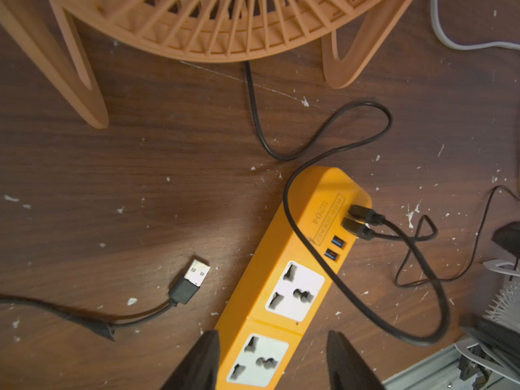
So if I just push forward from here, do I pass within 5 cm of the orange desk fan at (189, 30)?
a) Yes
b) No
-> b)
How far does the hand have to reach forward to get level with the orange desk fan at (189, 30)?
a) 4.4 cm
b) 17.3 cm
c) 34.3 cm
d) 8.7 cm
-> a)
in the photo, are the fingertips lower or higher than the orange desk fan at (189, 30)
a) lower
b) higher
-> a)
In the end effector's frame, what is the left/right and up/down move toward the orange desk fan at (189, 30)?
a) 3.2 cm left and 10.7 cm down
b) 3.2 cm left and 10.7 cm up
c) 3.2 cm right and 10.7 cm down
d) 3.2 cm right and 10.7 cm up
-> b)
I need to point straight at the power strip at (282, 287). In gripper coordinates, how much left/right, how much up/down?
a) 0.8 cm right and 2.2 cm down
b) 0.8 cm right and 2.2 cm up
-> a)
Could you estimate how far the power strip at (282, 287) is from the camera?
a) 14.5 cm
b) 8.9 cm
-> a)
